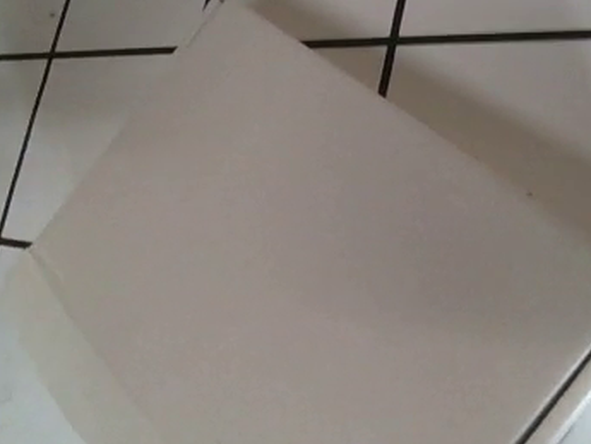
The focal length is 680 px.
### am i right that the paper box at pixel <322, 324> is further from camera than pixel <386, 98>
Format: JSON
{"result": false}

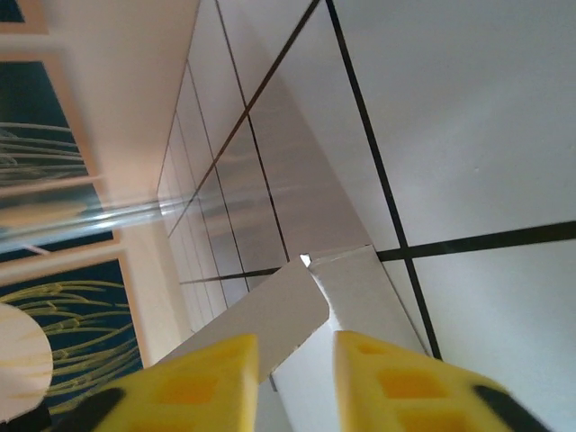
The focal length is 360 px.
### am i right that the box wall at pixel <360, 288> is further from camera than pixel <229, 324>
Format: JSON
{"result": true}

